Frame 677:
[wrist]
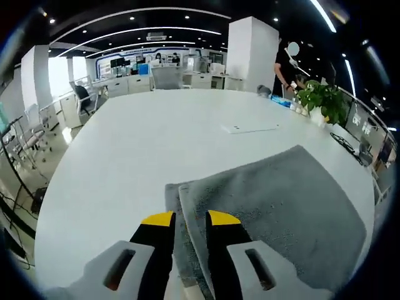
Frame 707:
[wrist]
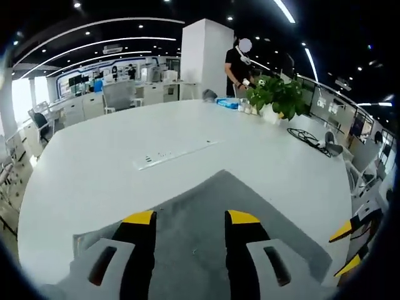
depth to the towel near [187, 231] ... 185 millimeters
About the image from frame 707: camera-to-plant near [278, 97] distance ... 570 millimeters
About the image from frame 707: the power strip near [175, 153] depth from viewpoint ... 371 millimeters
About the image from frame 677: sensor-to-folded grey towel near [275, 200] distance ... 176 millimeters
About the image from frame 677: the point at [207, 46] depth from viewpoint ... 4908 millimeters
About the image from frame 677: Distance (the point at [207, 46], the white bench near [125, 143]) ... 6920 millimeters
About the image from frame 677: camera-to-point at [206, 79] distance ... 2366 millimeters
